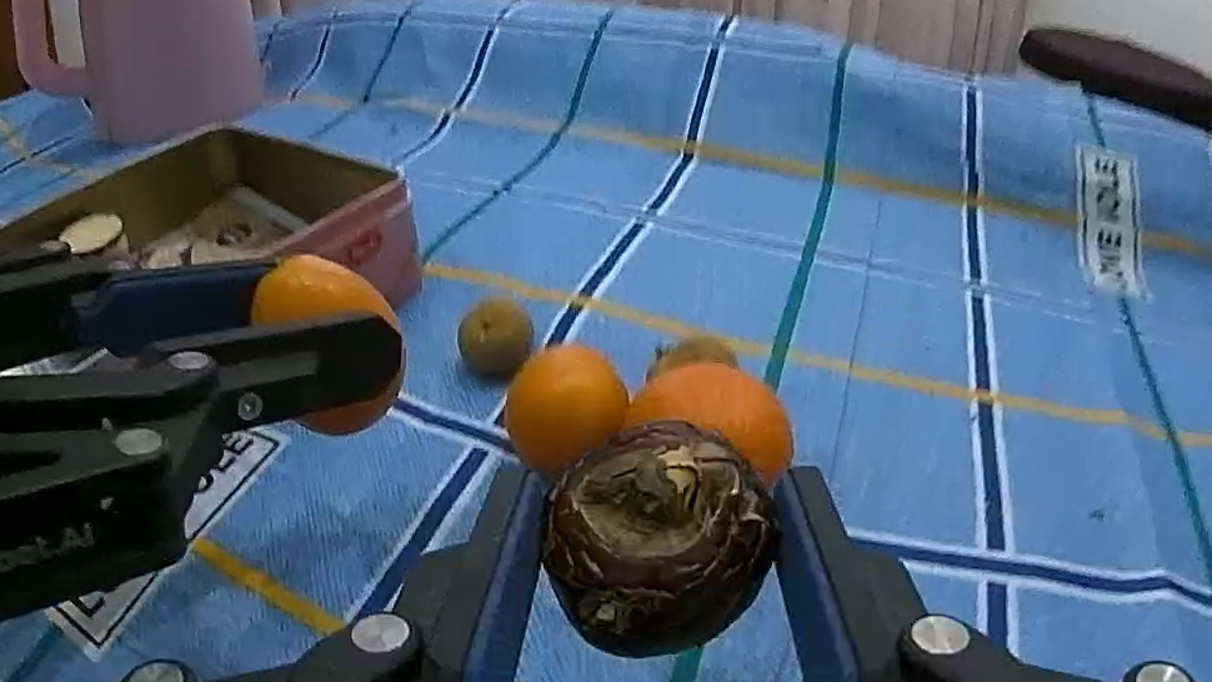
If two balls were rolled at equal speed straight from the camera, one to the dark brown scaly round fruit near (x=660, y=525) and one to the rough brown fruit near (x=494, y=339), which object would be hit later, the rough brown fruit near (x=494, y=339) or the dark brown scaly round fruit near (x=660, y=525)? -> the rough brown fruit
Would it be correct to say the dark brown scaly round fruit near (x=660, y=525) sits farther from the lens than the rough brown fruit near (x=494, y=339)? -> no
